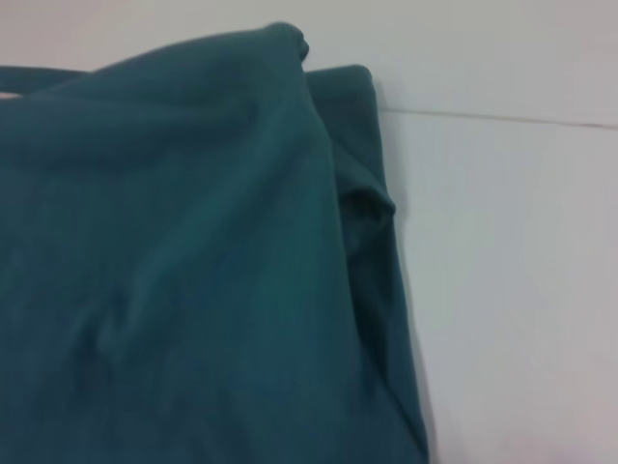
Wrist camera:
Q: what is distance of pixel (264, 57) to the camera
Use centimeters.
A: Pixel (264, 57) lies at roughly 24.8 cm from the camera.
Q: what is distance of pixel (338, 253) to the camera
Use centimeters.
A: Pixel (338, 253) lies at roughly 22.9 cm from the camera.
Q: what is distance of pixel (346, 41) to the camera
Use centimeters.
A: Pixel (346, 41) lies at roughly 35.9 cm from the camera.
